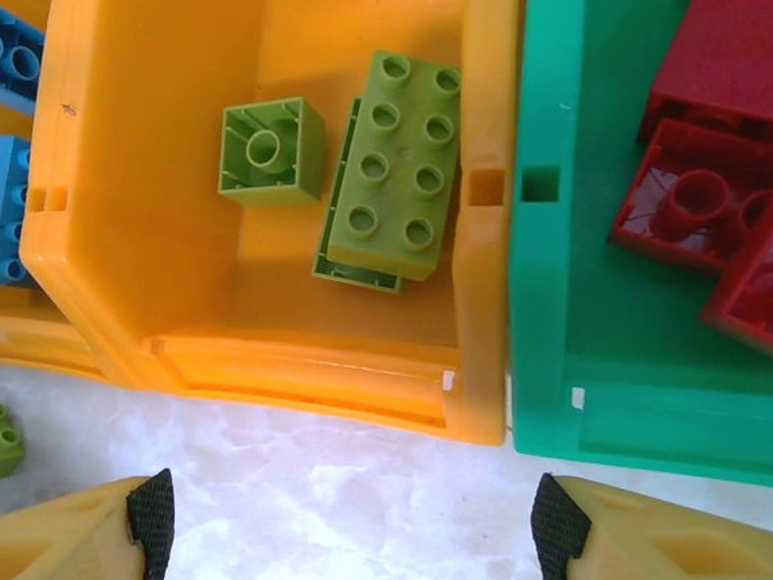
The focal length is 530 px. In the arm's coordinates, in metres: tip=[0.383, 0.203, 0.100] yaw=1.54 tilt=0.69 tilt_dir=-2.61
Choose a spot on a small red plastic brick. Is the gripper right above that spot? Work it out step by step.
Small red plastic brick: pixel (705, 183)
Spot straight below the gripper: (459, 439)
Error right in the picture ≈ 0.070 m
Error up in the picture ≈ 0.069 m
Picture right, in the arm's axes = (cos(yaw), sin(yaw)) = (cos(1.54), sin(1.54)) = (0.031, 1.000)
Picture up, in the arm's axes = (-sin(yaw), cos(yaw)) = (-1.000, 0.031)
Move = error right * picture right + error up * picture up = 0.070 * (0.031, 1.000) + 0.069 * (-1.000, 0.031) = (-0.067, 0.072) m
Goal = tip + move = (0.383, 0.203) + (-0.067, 0.072) = (0.316, 0.275) m
Distance to move = sqrt((-0.067)^2 + 0.072^2) = 0.098 m
Lined up (within 0.02 m)? 0.098 >= 0.02, so no
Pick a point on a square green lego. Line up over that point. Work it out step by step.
Square green lego: pixel (272, 155)
Spot straight below the gripper: (459, 439)
Error right in the picture ≈ -0.060 m
Error up in the picture ≈ 0.100 m
Picture right, in the arm's axes = (cos(yaw), sin(yaw)) = (cos(1.54), sin(1.54)) = (0.031, 1.000)
Picture up, in the arm's axes = (-sin(yaw), cos(yaw)) = (-1.000, 0.031)
Move = error right * picture right + error up * picture up = -0.060 * (0.031, 1.000) + 0.100 * (-1.000, 0.031) = (-0.102, -0.057) m
Goal = tip + move = (0.383, 0.203) + (-0.102, -0.057) = (0.281, 0.146) m
Distance to move = sqrt((-0.102)^2 + (-0.057)^2) = 0.117 m
Lined up to begin with (within 0.02 m)? 0.117 >= 0.02, so no
